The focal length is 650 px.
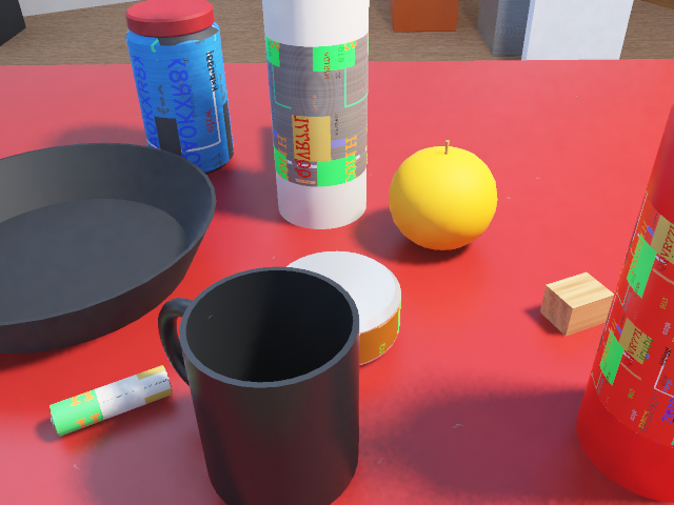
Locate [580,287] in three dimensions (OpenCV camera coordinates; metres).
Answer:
(0.160, 0.023, 0.425)

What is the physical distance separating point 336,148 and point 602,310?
0.219 meters

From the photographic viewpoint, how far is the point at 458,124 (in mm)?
689

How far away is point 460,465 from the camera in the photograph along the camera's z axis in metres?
0.343

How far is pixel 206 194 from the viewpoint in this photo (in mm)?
500

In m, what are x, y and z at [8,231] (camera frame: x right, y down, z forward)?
(-0.269, -0.017, 0.526)

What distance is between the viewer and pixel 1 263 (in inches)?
19.29

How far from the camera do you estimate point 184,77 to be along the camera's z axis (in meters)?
0.545

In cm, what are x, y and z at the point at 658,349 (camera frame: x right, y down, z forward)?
(13.9, 4.2, 28.2)

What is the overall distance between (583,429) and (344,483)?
5.19 inches

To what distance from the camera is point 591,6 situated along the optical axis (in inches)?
86.11

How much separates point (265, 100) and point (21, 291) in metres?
0.385

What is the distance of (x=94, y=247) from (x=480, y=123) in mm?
413

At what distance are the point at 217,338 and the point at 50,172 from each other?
316 mm

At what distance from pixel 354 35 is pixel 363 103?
0.185 ft

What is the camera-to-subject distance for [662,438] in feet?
0.991

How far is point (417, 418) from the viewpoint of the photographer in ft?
1.211

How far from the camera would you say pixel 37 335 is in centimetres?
39.2
